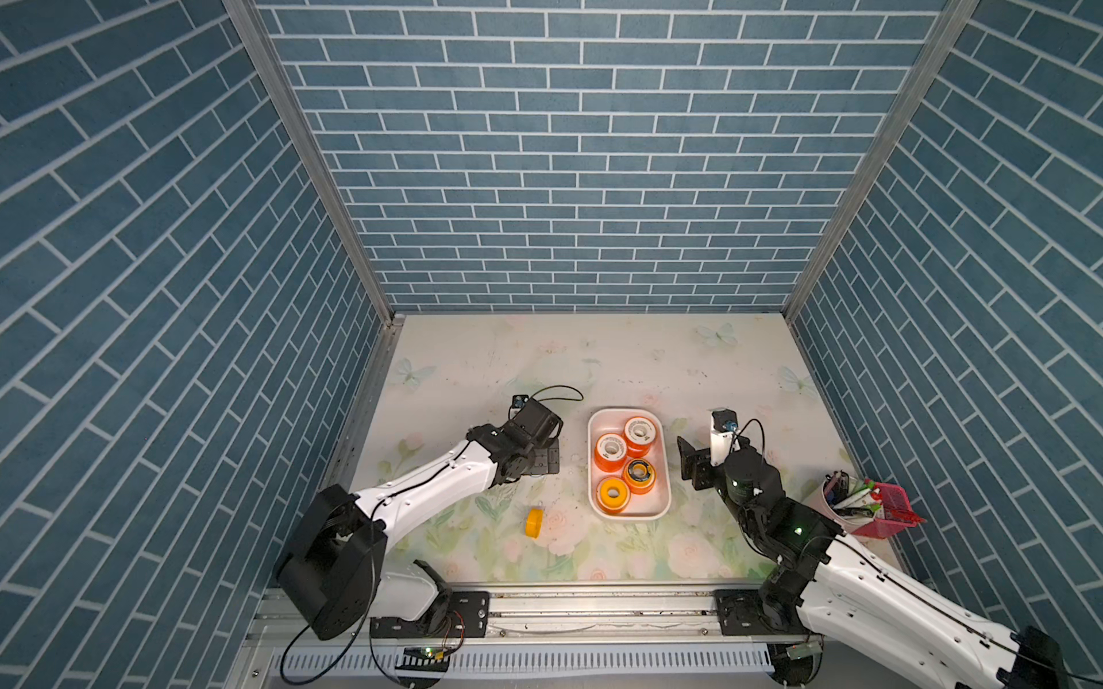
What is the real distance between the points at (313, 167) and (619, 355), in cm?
82.4
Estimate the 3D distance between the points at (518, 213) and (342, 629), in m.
0.86
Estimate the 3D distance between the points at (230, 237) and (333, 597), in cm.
61.7
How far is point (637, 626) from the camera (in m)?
0.74
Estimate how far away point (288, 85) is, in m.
0.80
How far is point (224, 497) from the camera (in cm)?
68.1
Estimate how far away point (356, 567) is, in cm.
40.6
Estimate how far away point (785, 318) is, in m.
1.25
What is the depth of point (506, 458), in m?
0.60
